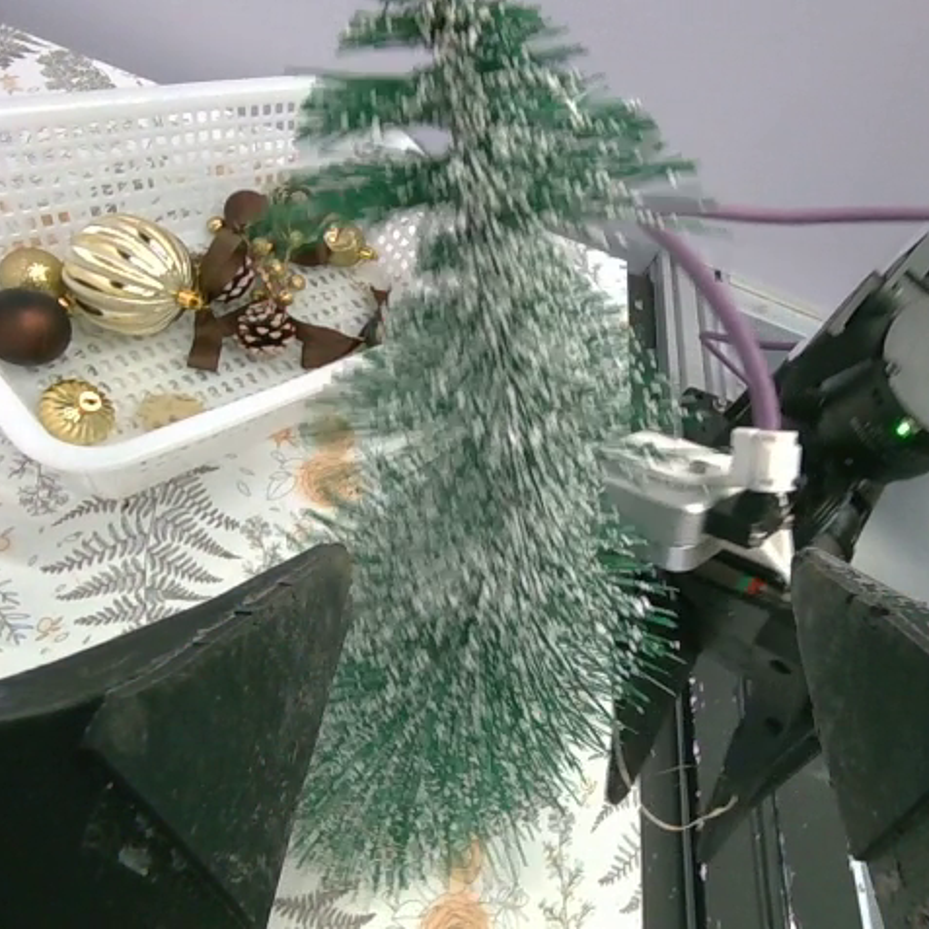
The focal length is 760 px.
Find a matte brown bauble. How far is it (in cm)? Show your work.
Location: (20, 324)
Edge pixels: (24, 289), (24, 365)
Span in the image = 365 - 289 = 76 px
Real span ~ 4.6 cm
Distance from the camera = focal length * real span / span in the image = 760 * 4.6 / 76 = 46.0 cm
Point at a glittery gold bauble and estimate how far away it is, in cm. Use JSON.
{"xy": [30, 267], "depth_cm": 47.7}
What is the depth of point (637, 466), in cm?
24.1
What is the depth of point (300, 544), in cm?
49.1
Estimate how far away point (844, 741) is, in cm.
12.0
